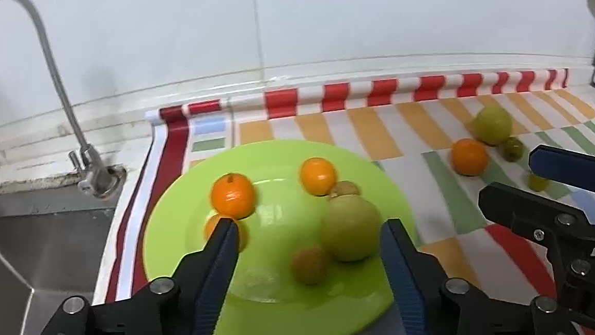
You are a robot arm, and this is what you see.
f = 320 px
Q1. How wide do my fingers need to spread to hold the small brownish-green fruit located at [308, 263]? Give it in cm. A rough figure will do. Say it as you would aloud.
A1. Three centimetres

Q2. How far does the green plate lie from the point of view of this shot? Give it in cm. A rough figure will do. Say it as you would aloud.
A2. Nineteen centimetres

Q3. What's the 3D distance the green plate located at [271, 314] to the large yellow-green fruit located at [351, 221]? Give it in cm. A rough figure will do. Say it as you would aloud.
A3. Nine centimetres

